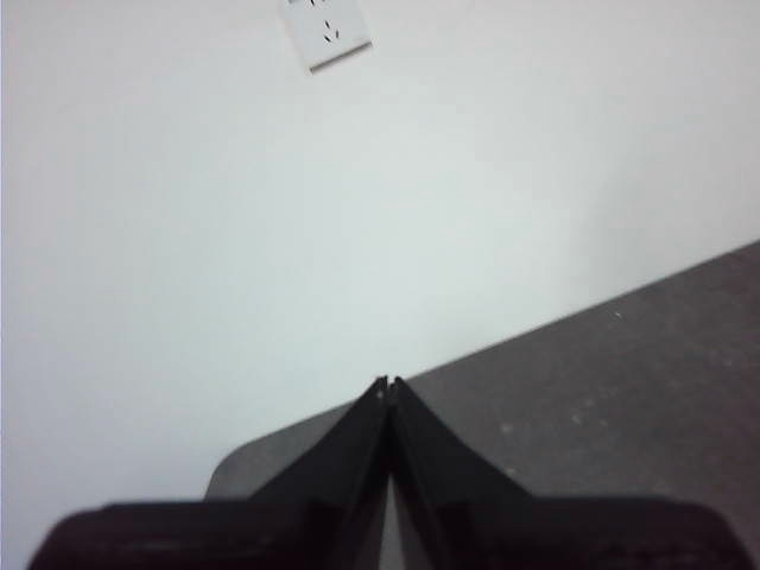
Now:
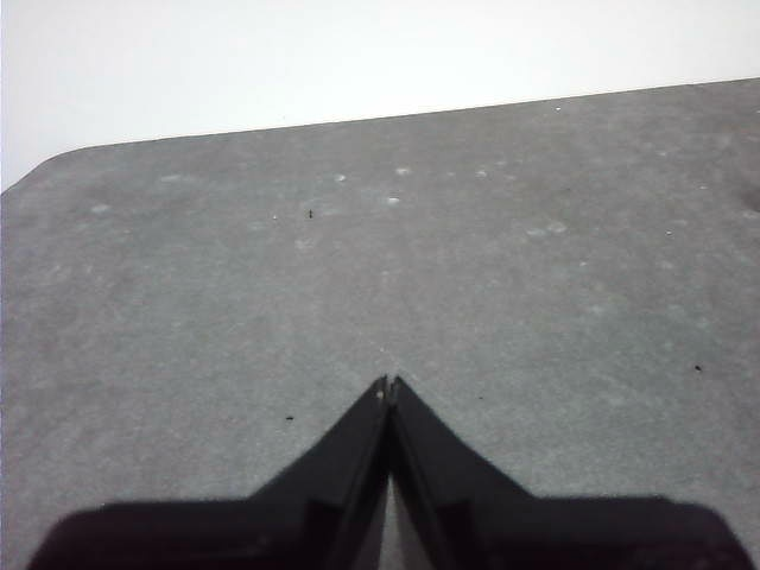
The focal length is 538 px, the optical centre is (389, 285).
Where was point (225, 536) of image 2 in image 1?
on the gripper
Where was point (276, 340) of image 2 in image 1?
out of view
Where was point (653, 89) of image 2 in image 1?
[690, 269]
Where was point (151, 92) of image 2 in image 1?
[281, 393]
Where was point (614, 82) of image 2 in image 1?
[653, 273]
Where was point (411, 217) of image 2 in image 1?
hidden
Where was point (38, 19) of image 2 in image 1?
[192, 370]
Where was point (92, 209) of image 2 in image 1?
hidden
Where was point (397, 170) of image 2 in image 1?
[495, 428]
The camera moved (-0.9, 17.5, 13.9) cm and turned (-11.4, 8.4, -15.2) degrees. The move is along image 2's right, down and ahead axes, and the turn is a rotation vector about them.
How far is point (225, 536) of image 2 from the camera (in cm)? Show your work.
Match in image 1: it moves with the camera, so can't triangulate
Depth ≈ 5.3 cm
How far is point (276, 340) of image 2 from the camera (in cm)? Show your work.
Match in image 1: out of view, so can't triangulate
Depth ≈ 33.5 cm
